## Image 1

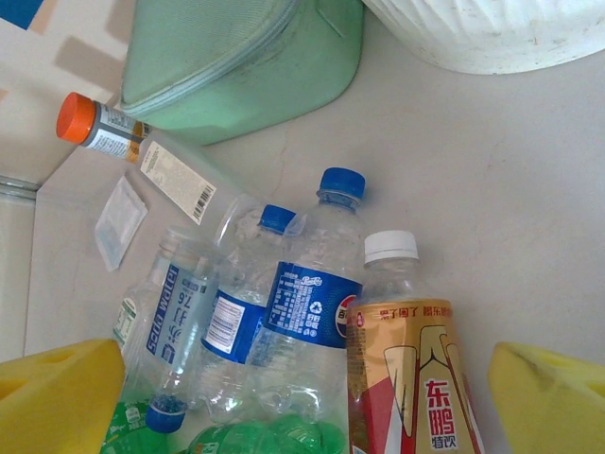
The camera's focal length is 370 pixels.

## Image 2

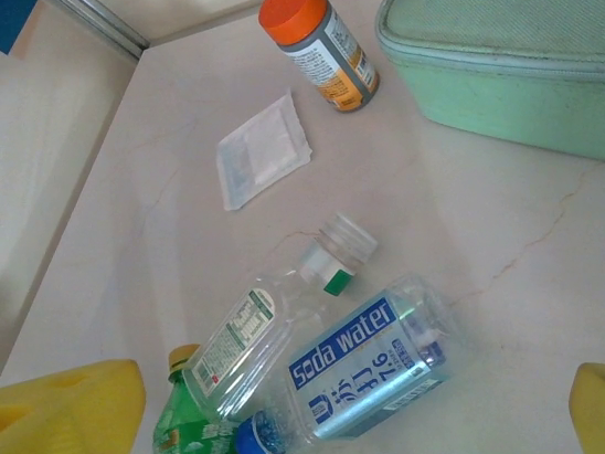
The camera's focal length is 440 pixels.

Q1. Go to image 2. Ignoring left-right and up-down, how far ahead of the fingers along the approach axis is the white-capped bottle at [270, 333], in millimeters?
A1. 149

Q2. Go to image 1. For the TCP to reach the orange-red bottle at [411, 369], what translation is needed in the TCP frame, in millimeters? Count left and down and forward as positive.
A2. -50, 65, 56

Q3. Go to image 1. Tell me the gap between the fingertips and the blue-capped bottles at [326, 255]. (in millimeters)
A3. 129

